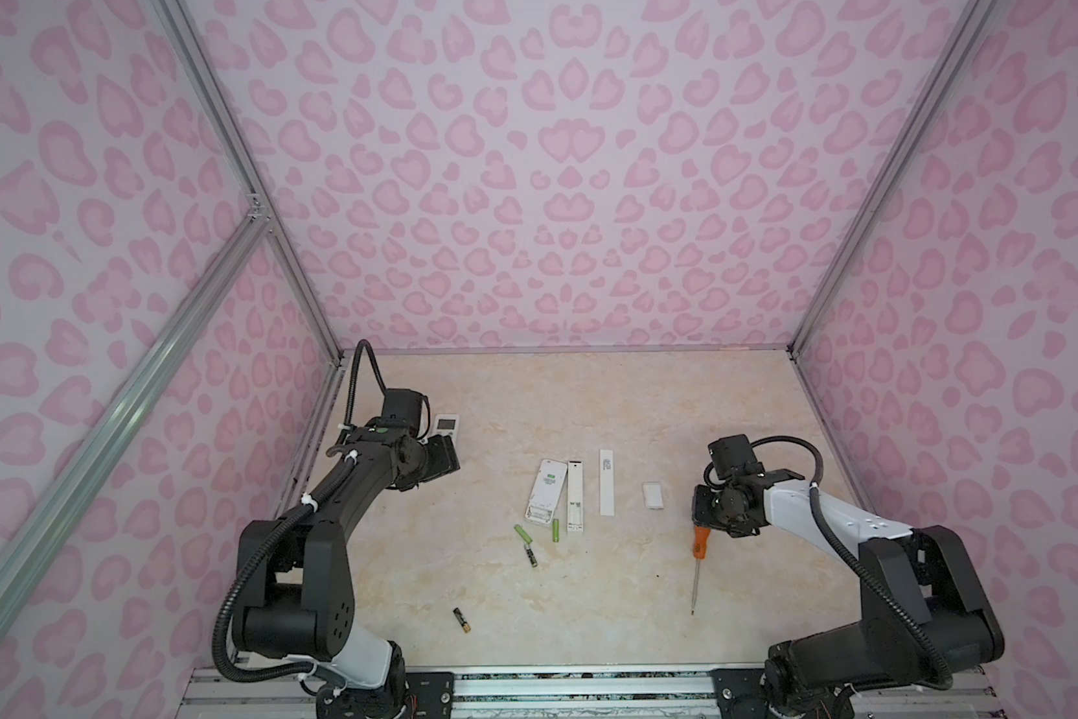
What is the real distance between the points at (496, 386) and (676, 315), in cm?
47.7
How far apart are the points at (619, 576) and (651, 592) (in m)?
0.06
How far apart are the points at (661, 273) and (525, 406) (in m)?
0.43
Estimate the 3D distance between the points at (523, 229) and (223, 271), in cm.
55.3
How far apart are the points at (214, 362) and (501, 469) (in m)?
0.56
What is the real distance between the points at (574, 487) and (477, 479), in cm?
20.1
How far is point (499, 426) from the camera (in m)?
1.08
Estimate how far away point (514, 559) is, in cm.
89.2
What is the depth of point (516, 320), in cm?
119.3
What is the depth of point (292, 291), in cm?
107.4
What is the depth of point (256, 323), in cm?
95.3
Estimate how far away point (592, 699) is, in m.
0.76
